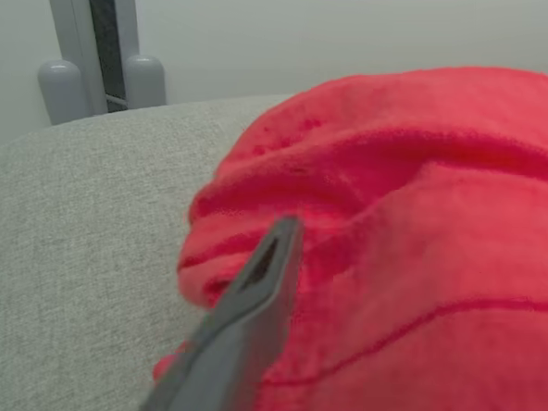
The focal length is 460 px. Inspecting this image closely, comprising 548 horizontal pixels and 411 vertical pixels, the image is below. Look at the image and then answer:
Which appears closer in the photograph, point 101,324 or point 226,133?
point 101,324

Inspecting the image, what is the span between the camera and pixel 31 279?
20.4cm

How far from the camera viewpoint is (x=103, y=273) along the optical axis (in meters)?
0.201

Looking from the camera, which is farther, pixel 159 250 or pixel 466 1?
pixel 466 1

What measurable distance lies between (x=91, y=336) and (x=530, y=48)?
0.812 metres

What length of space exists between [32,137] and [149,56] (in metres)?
0.283

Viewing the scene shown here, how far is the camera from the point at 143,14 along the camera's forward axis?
0.509m

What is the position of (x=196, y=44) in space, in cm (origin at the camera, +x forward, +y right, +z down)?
(55.0, -8.5, -18.3)

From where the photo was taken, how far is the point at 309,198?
0.121 metres

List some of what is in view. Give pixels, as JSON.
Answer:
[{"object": "clothing", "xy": [493, 294]}]

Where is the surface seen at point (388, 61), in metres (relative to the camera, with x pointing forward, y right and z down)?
(0.646, 0.164, -0.213)

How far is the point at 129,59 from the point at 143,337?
428 millimetres

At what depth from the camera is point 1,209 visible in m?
0.236

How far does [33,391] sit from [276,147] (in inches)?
4.54

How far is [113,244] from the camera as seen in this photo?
0.211m

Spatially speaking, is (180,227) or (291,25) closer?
(180,227)

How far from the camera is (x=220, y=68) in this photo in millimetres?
580

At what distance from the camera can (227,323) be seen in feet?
0.261
